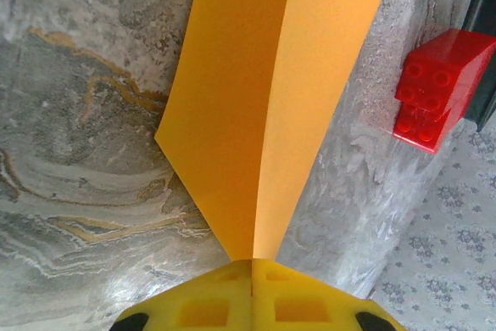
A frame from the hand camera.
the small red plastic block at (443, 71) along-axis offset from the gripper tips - 0.125 meters
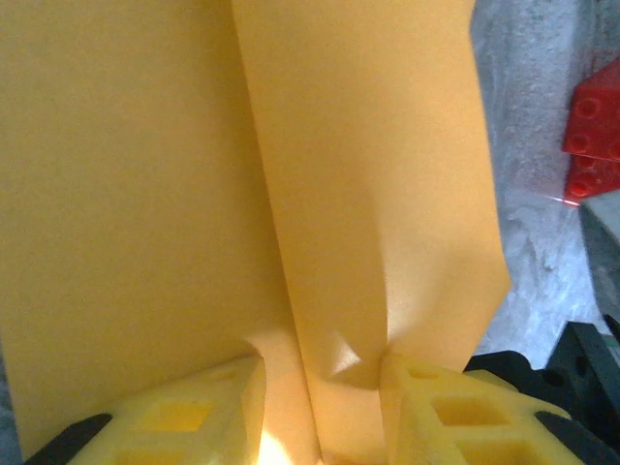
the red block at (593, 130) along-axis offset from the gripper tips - 0.105 meters
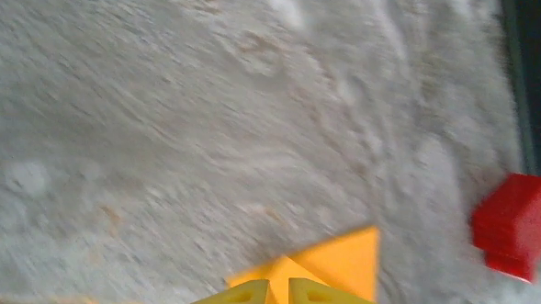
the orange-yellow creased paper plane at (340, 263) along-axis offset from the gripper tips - 0.084 meters
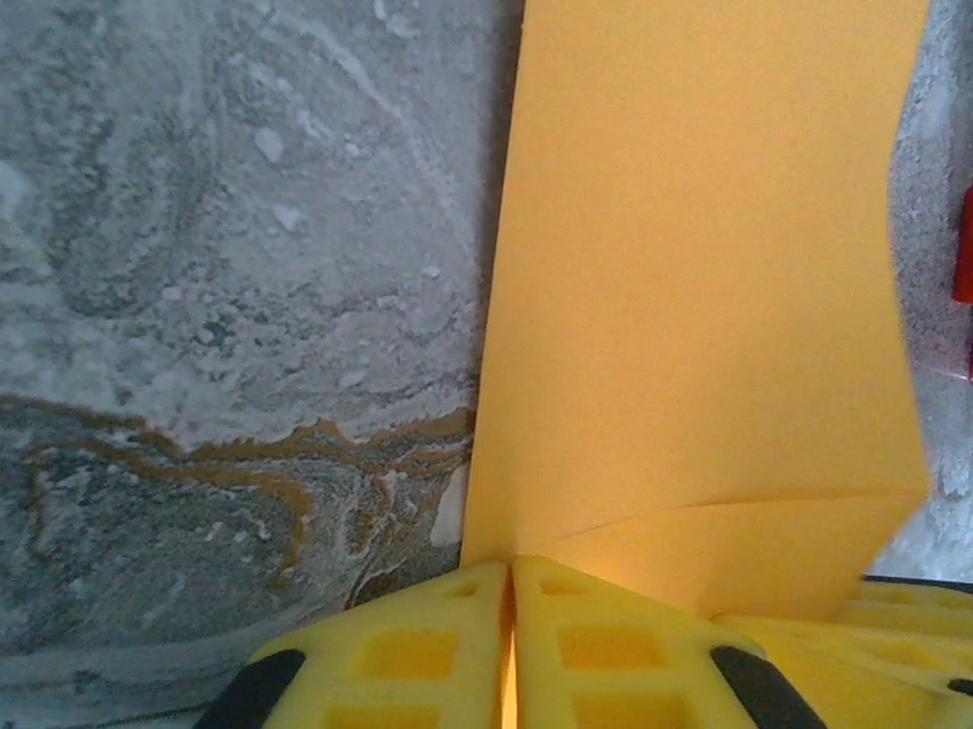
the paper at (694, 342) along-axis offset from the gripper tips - 0.025 meters
